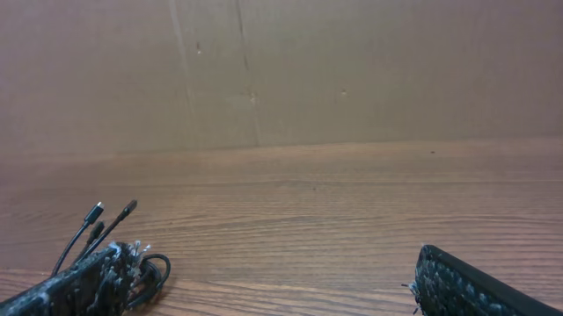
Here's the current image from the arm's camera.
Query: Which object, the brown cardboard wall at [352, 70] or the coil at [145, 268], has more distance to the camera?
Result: The brown cardboard wall
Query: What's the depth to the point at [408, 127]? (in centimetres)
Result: 59.2cm
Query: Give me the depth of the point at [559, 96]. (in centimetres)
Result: 52.9cm
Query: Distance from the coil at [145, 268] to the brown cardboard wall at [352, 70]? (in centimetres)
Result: 48.4cm
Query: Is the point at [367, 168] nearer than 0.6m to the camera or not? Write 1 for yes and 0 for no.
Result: 1
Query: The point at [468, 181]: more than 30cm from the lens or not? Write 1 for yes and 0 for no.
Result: 1
